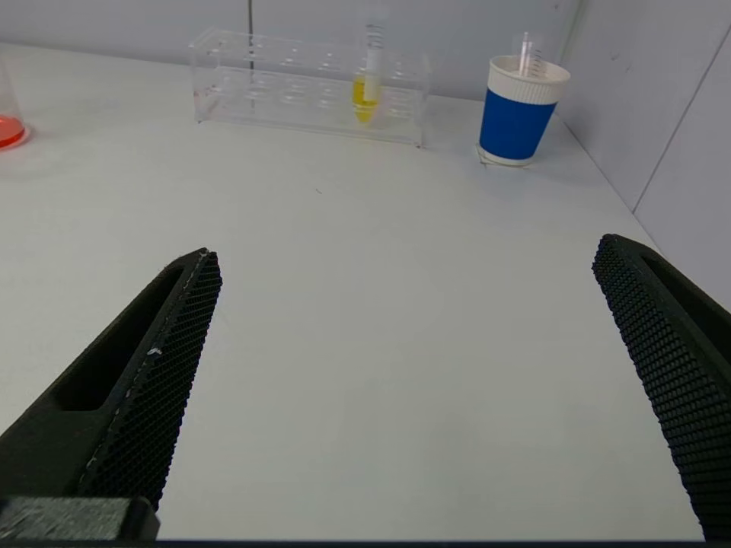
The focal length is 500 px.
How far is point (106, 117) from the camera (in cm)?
49.1
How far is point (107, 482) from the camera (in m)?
0.072
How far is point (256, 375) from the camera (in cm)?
26.7
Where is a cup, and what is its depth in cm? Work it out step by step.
Pixel: (521, 96)
Endpoints: (510, 165), (528, 76)
Size in pixels = sqrt((528 - 510)^2 + (165 - 76)^2) = 91 px
Real size: about 8.9 cm
Distance = focal length * real size / size in pixels = 500 * 8.9 / 91 = 48.9 cm
